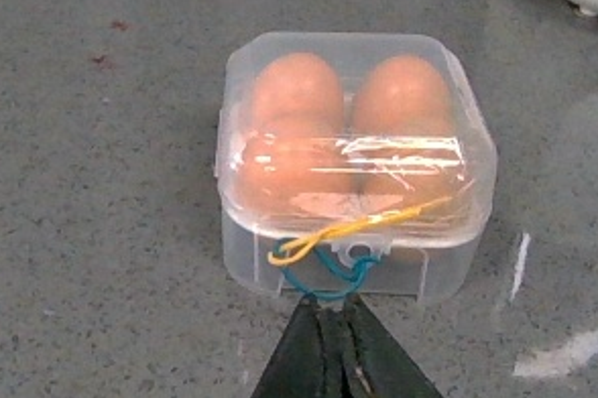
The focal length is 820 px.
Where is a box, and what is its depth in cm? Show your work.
Pixel: (356, 151)
Edges: (216, 157), (494, 172)
Span in the image = √((494 - 216)² + (172 - 157)²) = 278 px
True span ≈ 9.7 cm
Distance = focal length · true span / span in the image = 820 · 9.7 / 278 = 28.6 cm
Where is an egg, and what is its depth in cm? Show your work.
Pixel: (297, 86)
Edges: (253, 86), (342, 96)
Span in the image = √((342 - 253)² + (96 - 86)²) = 90 px
True span ≈ 3.5 cm
Distance = focal length · true span / span in the image = 820 · 3.5 / 90 = 31.9 cm
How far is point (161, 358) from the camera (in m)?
0.272
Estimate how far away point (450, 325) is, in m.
0.293
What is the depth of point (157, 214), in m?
0.335
